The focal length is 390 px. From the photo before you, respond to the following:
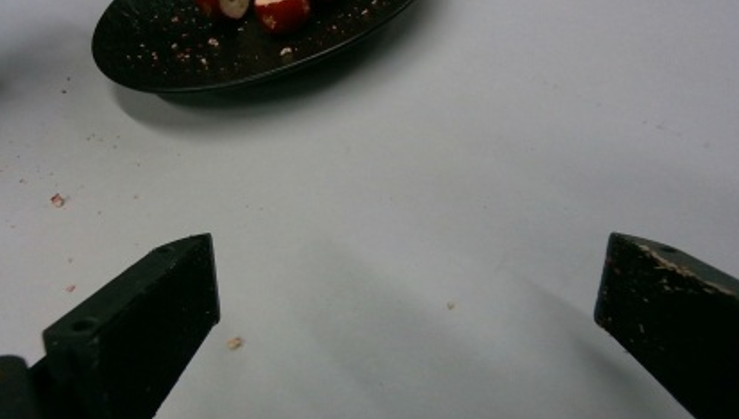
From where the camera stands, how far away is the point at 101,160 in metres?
0.193

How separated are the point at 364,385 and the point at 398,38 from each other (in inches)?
6.67

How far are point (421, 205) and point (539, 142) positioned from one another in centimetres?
5.1

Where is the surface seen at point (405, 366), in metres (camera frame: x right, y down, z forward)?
(0.010, 0.044, 0.109)

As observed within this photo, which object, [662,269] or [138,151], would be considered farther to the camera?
[138,151]

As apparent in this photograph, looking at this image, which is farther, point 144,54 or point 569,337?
point 144,54

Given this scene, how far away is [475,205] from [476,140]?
31 mm

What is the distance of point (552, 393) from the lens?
98 millimetres

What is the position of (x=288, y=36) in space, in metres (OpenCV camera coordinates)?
(-0.043, -0.093, 0.209)

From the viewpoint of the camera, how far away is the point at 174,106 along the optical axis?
0.207 m

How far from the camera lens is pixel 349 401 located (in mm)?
106

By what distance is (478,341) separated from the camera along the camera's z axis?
0.109 metres

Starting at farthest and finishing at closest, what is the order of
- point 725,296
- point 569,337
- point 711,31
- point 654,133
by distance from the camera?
1. point 711,31
2. point 654,133
3. point 569,337
4. point 725,296

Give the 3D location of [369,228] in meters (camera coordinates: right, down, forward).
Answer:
(0.000, 0.007, 0.138)

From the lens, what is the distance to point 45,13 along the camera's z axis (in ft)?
1.067

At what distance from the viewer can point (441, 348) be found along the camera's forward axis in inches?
4.32

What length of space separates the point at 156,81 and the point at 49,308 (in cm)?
10.9

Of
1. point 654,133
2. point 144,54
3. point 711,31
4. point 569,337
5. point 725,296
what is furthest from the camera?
point 144,54

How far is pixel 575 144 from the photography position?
0.464 feet

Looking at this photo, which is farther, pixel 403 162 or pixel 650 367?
pixel 403 162

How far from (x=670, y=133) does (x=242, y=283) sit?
15.9 centimetres

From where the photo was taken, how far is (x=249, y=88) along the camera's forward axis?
20.3 cm

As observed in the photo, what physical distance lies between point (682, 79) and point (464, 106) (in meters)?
0.082
